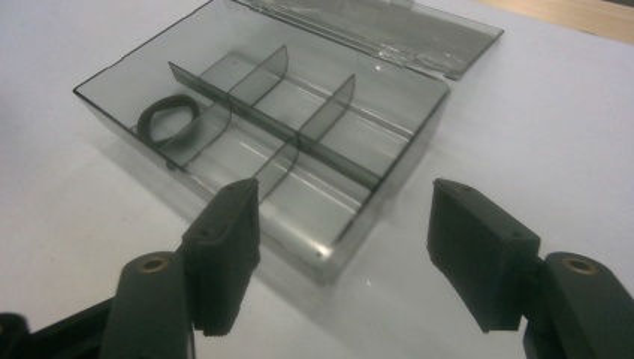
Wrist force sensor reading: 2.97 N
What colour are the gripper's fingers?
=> Black or dark grey
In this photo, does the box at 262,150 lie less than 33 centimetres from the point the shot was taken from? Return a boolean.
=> True
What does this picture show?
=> A see-through grey plastic box with dividers sits open on a white surface, with a black ring inside it and two dark gripper fingers in front.
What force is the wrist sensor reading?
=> 2.97 N
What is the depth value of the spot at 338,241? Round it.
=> 17 centimetres
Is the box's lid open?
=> Yes, the lid is open.
